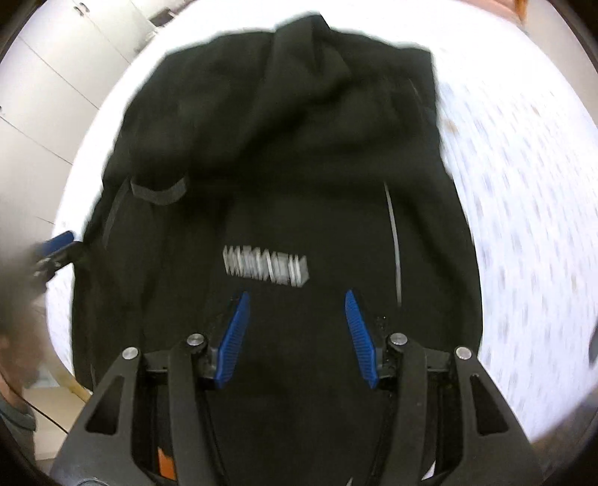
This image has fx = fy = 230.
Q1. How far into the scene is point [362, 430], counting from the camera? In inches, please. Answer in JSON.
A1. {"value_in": 5.4}

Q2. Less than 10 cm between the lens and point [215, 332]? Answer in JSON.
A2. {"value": true}

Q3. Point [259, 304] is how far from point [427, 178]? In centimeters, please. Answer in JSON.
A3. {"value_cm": 17.0}

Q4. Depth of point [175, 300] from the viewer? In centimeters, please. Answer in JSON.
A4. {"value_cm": 19.5}

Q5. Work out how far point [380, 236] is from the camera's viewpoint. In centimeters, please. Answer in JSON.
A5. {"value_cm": 17.3}

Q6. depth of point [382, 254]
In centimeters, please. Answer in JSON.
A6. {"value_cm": 16.9}

